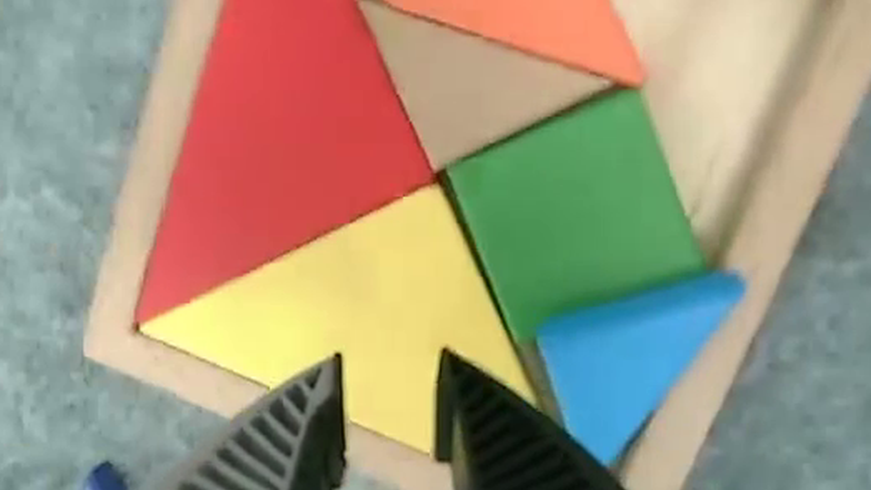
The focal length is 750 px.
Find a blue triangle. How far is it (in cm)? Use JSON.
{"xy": [630, 352], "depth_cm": 13.6}
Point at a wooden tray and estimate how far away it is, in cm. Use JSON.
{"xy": [858, 20], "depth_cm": 12.0}
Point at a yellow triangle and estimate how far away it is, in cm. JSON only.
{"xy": [347, 310], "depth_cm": 14.6}
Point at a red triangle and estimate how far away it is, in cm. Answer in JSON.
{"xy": [290, 127], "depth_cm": 14.2}
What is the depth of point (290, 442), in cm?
10.1
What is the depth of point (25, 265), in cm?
16.7
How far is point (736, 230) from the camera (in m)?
0.129
